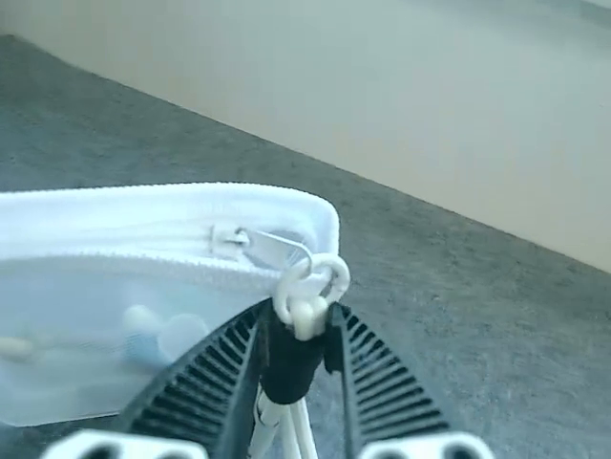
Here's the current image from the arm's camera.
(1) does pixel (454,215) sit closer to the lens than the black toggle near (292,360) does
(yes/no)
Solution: No.
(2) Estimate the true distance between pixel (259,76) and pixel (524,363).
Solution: A straight line from pixel (259,76) to pixel (524,363) would be 0.415 metres long.
